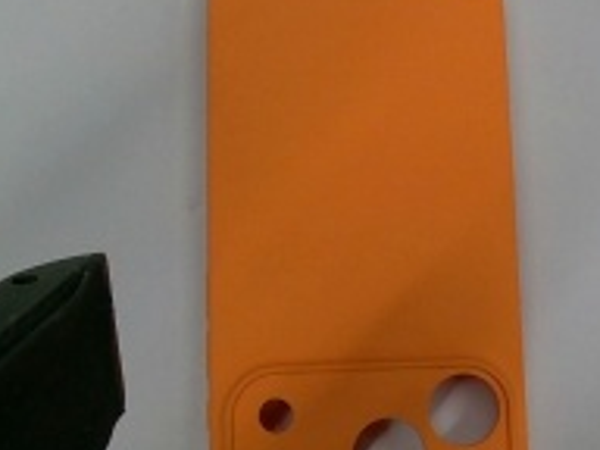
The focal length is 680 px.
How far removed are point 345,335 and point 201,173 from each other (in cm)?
5.6

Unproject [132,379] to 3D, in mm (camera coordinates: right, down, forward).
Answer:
(-40, 38, 170)

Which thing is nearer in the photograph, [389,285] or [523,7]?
[389,285]

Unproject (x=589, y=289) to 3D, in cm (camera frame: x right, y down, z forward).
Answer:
(7.7, 1.7, 17.1)

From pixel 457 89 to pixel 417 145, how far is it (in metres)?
0.018

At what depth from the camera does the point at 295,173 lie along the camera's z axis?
16.6 centimetres

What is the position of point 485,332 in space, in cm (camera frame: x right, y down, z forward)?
(4.5, 2.6, 15.8)

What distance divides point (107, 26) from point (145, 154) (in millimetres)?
35

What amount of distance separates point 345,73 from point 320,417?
83mm

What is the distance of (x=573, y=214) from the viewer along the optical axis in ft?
0.574

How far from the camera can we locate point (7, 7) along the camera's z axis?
18.8 centimetres

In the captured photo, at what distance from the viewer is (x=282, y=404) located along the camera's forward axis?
158 mm

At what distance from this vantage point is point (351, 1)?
0.174 m

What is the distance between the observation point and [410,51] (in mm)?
172

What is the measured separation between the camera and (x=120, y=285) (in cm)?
17.4

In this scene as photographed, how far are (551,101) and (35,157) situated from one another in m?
0.134

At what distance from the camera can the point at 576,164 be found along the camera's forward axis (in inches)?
6.98

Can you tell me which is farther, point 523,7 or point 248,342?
point 523,7

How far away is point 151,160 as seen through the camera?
18.0cm

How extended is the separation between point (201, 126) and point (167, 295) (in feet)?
0.144
